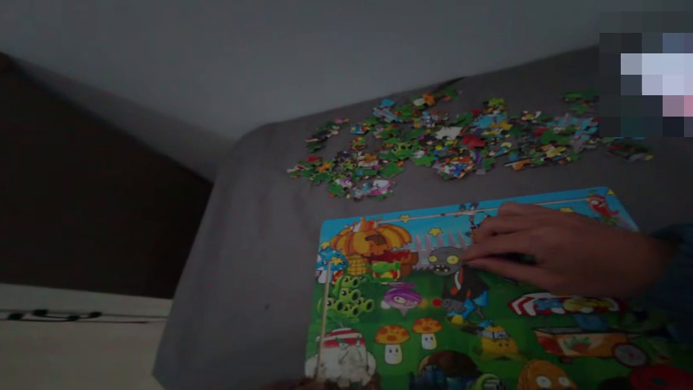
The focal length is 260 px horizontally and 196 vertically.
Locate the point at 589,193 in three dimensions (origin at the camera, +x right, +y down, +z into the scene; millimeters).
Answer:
(234, -4, 227)

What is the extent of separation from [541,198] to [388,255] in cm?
17.2

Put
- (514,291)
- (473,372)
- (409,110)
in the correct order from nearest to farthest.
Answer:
1. (473,372)
2. (514,291)
3. (409,110)

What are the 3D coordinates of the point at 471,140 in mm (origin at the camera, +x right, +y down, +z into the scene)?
(154, -88, 326)

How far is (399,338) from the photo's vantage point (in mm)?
194

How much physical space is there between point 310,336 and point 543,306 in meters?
0.205

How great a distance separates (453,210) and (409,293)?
0.408ft

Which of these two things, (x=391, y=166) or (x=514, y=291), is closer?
(x=514, y=291)

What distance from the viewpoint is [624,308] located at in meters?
0.149

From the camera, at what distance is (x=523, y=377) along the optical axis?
14.3 cm

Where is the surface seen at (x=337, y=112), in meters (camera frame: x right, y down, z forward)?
(-0.009, -0.168, 0.460)

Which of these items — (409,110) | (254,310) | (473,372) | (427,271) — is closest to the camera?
(473,372)

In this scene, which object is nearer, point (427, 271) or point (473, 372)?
point (473, 372)

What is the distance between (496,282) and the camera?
19.9 centimetres

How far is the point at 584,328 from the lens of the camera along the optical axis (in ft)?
0.497

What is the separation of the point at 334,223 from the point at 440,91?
0.995 feet

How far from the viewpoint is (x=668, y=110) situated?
265 mm

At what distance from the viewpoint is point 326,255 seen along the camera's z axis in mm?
284

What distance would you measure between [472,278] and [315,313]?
0.511 ft

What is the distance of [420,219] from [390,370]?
18.6 cm

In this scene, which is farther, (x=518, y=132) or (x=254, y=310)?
(x=518, y=132)

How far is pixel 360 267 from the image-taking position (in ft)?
0.854

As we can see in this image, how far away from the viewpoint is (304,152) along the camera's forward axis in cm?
43.0
